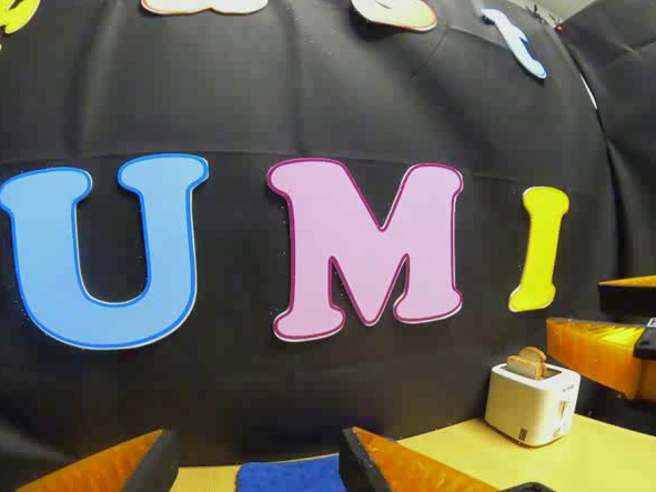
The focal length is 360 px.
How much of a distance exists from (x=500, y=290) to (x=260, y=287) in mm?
486

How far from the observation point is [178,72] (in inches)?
19.71

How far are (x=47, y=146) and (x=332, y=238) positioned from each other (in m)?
0.498

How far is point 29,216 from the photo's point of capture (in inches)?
15.49

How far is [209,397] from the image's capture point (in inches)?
19.93

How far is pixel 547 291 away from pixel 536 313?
63mm

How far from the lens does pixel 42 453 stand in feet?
1.278

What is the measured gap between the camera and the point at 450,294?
2.043 ft

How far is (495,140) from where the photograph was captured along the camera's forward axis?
0.680 m

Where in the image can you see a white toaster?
[532, 402]

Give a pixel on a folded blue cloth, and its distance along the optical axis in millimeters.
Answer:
(293, 484), 480 millimeters

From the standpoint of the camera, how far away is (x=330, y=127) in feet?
1.880

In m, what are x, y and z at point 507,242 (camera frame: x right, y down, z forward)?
(0.383, -0.015, 0.683)

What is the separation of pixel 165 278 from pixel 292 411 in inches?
13.19

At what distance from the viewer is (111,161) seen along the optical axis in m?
0.453

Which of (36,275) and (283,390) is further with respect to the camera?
(283,390)

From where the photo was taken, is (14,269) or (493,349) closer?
(14,269)

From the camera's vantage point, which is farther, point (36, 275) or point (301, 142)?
point (301, 142)

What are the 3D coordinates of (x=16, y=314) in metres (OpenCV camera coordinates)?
(-0.479, 0.116, 0.385)
